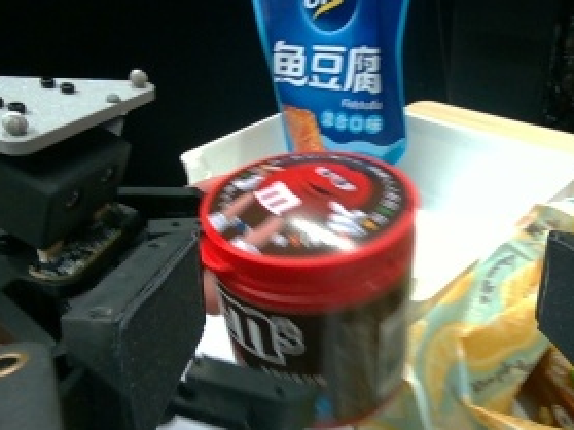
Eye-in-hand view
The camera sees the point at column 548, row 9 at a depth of 1309 mm.
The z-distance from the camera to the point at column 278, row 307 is 116 mm.
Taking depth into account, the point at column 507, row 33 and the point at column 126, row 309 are 1631 mm apart.
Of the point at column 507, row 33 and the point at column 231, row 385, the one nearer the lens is the point at column 231, row 385.
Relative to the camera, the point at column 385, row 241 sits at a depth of 111 mm.
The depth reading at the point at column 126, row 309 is 67 mm.
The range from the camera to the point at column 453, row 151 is 393 mm.
